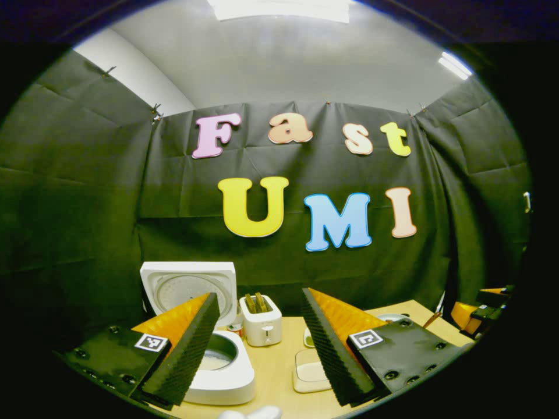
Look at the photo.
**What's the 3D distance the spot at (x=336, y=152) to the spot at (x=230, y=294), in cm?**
about 94.8 cm

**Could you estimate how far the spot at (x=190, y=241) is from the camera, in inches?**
about 35.2 in

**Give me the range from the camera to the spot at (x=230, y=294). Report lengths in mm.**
about 447 mm

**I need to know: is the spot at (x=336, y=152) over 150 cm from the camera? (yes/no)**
no

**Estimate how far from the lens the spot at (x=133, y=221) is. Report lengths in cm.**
about 83.3 cm

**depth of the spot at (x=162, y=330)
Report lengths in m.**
about 0.072 m

